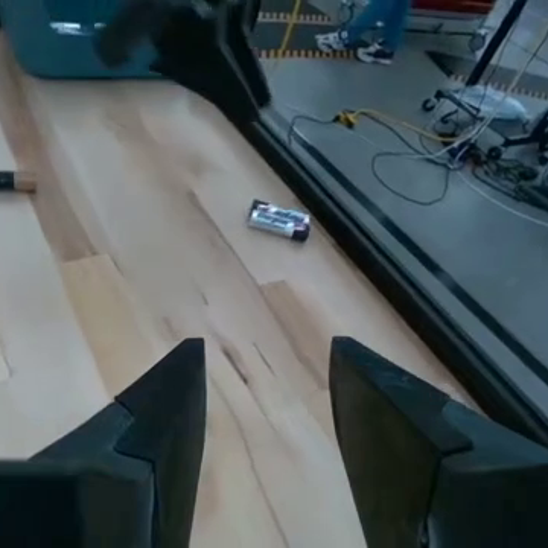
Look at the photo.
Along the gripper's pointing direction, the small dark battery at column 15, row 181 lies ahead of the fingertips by 11 in.
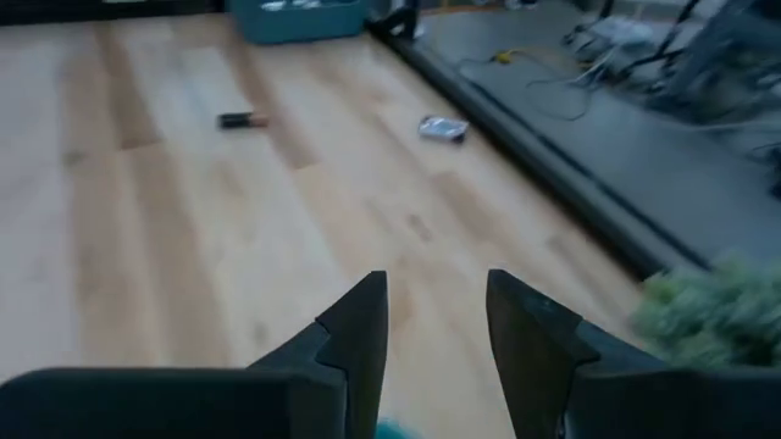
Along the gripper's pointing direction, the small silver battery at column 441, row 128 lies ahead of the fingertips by 14 in.
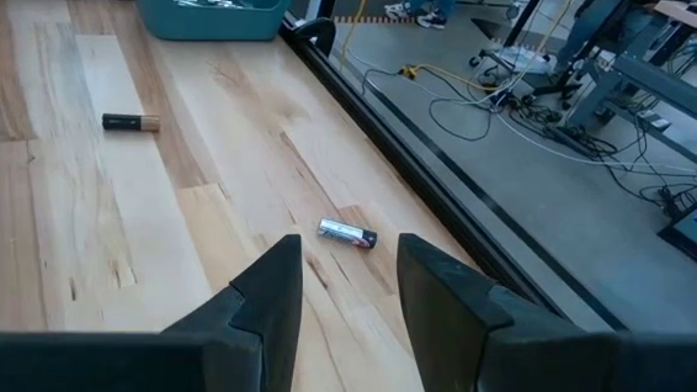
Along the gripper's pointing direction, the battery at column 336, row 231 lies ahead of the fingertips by 8 in.
